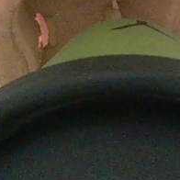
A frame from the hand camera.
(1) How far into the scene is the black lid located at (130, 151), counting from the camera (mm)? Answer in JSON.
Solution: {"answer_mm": 55}
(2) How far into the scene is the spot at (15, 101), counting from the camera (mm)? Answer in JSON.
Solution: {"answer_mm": 62}
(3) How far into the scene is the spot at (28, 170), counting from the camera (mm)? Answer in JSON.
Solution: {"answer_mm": 58}
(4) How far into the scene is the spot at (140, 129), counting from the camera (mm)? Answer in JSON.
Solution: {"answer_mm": 59}
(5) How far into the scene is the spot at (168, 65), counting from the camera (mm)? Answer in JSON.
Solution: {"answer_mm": 62}
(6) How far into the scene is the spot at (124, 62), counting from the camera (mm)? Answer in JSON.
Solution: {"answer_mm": 63}
